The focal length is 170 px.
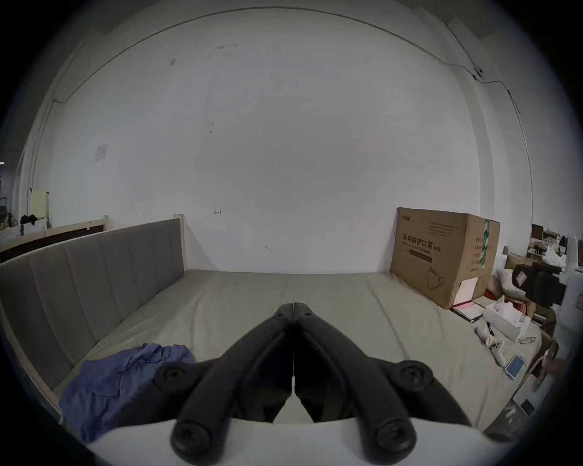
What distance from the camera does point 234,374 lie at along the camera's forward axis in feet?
0.151

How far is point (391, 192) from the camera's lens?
1.086 metres

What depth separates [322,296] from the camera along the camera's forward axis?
2.686 feet

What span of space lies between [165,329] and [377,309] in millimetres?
883

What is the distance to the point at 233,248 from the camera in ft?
3.527

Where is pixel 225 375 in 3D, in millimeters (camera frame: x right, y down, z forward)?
(-24, 51, 45)

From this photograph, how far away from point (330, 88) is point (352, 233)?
1.061 metres

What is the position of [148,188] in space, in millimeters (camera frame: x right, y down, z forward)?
(-1054, -336, 954)

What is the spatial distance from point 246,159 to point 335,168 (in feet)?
1.866

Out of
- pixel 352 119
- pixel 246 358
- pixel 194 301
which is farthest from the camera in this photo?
pixel 352 119

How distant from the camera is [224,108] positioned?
90.9 centimetres

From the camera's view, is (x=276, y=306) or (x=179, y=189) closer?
(x=276, y=306)

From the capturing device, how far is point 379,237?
1136mm

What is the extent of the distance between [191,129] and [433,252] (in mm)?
1712

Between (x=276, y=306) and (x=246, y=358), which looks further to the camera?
(x=276, y=306)

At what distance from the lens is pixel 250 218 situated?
3.460 ft

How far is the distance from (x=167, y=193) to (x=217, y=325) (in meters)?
0.961

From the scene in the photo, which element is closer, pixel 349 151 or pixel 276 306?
pixel 276 306

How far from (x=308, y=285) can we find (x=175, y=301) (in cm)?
70.4

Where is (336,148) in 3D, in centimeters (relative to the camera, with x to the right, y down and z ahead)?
(29.3, -55.8, 101.2)

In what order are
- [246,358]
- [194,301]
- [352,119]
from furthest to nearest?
[352,119], [194,301], [246,358]

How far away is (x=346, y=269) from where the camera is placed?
1153 mm

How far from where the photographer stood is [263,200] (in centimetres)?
104.3
